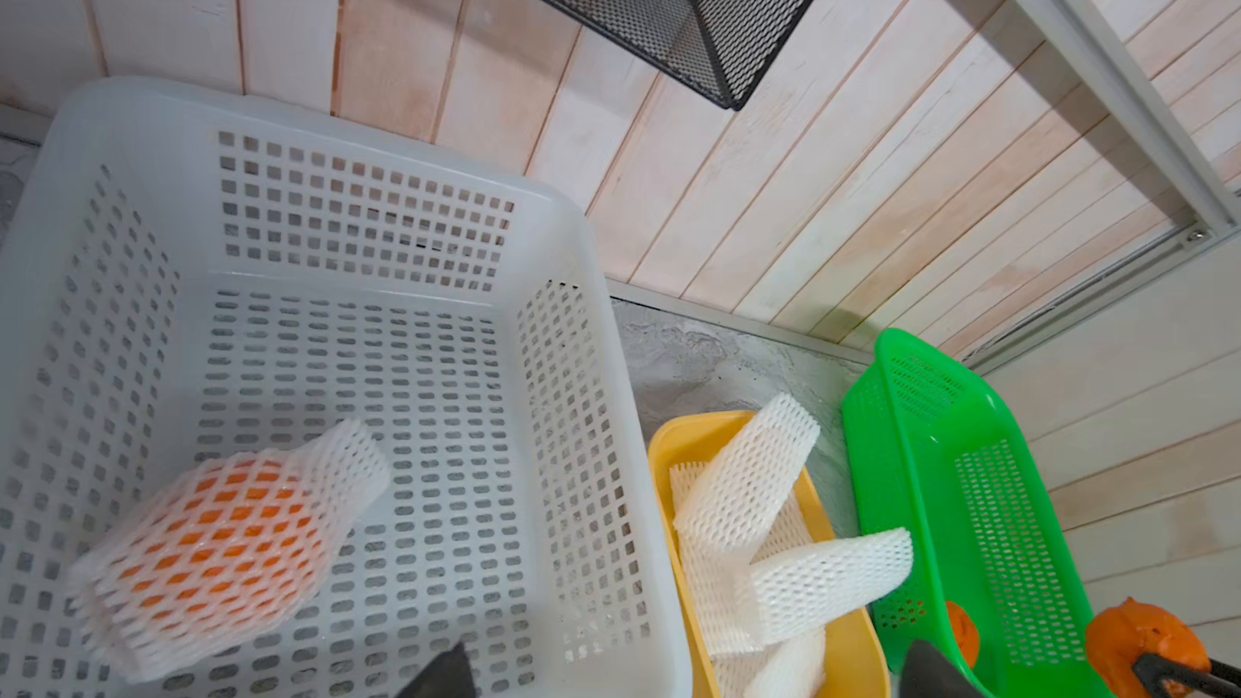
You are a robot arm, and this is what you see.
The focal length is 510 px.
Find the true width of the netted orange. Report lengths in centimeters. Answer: 7.3 centimetres
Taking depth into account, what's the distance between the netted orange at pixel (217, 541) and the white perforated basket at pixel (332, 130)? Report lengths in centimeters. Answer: 21.2 centimetres
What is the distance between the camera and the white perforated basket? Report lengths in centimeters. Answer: 29.4 centimetres
